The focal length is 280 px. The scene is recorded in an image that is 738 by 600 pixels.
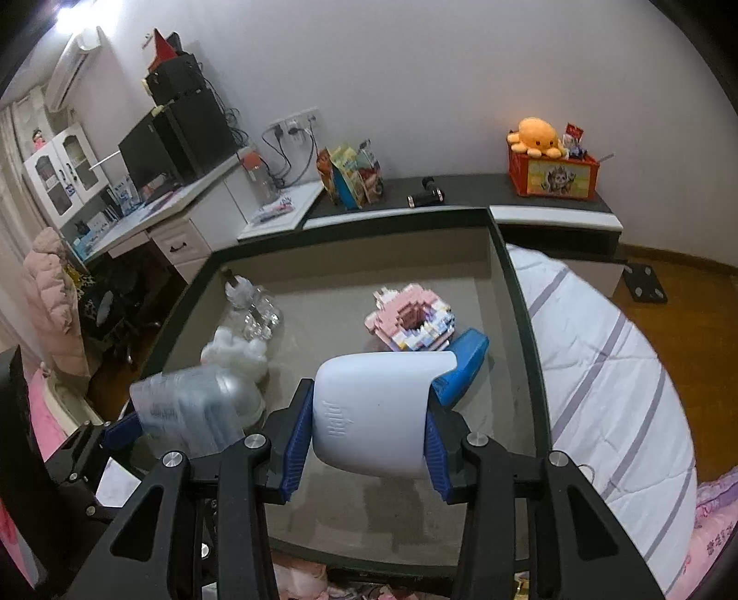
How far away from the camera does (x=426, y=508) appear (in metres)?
0.13

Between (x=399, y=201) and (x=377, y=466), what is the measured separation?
996mm

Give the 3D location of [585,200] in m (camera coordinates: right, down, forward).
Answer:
(0.812, -0.427, 0.739)

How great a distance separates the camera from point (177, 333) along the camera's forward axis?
8.86 inches

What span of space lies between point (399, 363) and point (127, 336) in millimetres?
2152

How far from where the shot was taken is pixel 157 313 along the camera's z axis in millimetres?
1729

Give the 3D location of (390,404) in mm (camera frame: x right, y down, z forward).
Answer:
(10, 31, 99)

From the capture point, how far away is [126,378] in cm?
137.9

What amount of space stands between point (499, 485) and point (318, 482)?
0.13m

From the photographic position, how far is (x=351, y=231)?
238mm

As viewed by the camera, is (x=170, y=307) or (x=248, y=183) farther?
(x=170, y=307)

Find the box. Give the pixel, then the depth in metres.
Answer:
(517, 296), 0.143 metres

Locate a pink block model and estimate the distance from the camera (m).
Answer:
(411,323), 0.183 m

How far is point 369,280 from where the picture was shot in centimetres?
25.4

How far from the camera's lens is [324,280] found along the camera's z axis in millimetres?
268

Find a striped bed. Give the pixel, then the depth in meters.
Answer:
(600, 369), 0.143 meters

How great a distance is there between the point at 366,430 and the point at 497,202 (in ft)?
3.15

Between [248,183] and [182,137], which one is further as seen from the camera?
[248,183]

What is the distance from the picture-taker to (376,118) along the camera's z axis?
0.93 m

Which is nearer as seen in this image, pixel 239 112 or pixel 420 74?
pixel 420 74
